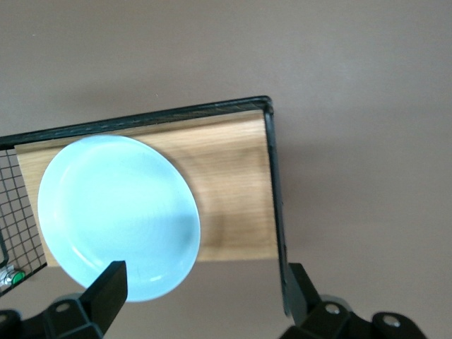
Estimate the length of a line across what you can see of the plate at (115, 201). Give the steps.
Real span ≈ 18.5 cm
Edges: (38, 190), (199, 241)
Span in pixels = √((199 - 38)² + (241 - 190)²) = 169 px
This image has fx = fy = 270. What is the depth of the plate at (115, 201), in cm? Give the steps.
Depth = focal length · real span / span in pixels = 270 · 18.5 / 169 = 29.6 cm
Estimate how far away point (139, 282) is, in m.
0.301
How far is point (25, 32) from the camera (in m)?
0.449
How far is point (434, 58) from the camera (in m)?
0.359
